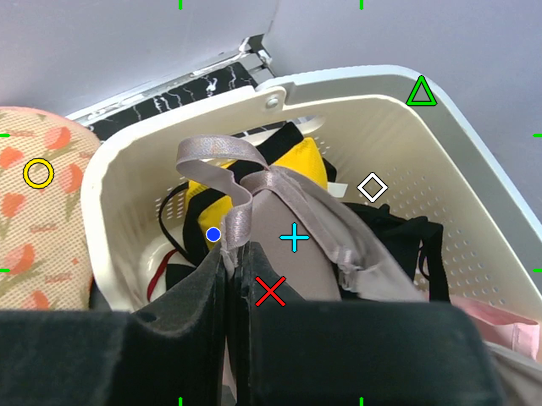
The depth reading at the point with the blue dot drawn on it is 28.6 cm.
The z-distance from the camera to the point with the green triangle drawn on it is 27.7 cm.
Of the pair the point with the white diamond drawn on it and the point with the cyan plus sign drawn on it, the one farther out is the point with the white diamond drawn on it.
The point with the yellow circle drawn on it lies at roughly 32.7 cm from the camera.
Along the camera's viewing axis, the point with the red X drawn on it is 9.0 cm out.
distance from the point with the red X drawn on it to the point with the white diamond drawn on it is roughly 28.1 cm
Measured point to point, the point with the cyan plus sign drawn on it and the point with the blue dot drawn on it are 10.9 cm apart.
